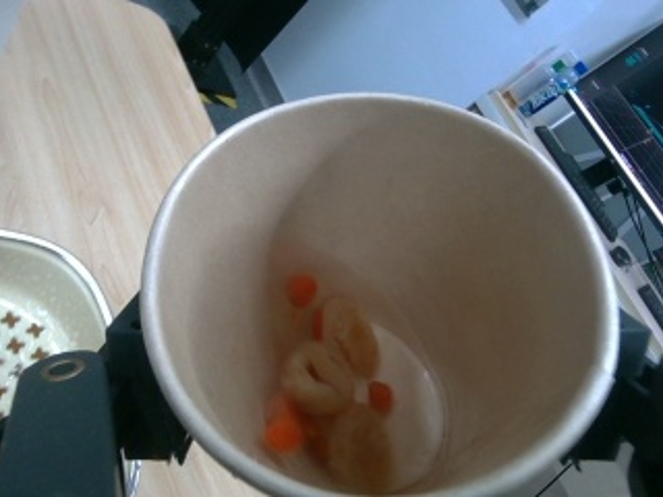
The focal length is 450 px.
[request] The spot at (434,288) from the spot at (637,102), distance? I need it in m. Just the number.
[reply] 1.74
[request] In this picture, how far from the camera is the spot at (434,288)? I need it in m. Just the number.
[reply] 0.12
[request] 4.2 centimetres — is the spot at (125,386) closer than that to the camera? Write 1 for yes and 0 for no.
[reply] 0
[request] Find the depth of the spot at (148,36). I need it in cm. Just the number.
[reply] 54
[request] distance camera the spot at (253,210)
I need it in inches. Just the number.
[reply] 4
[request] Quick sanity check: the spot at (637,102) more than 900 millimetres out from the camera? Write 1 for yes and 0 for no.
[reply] 1
